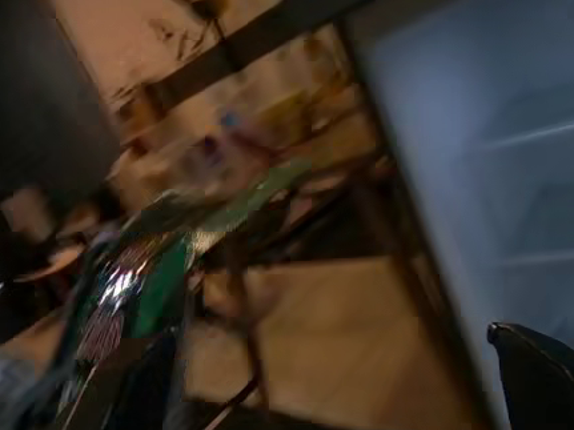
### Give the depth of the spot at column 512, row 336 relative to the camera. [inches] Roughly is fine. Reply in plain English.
The scene depth at the spot at column 512, row 336 is 4 in.

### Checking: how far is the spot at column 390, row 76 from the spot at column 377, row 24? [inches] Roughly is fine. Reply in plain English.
In the real scene, the spot at column 390, row 76 and the spot at column 377, row 24 are separated by 2 in, point to point.

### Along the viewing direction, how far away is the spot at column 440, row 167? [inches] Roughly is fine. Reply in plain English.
The camera sees the spot at column 440, row 167 at a depth of 22 in.

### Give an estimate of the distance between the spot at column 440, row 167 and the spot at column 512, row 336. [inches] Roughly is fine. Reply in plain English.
A straight line from the spot at column 440, row 167 to the spot at column 512, row 336 would be 19 in long.

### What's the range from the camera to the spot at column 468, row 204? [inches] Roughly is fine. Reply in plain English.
The spot at column 468, row 204 has a depth from the camera of 23 in.

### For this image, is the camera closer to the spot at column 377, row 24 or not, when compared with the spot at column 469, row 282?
yes

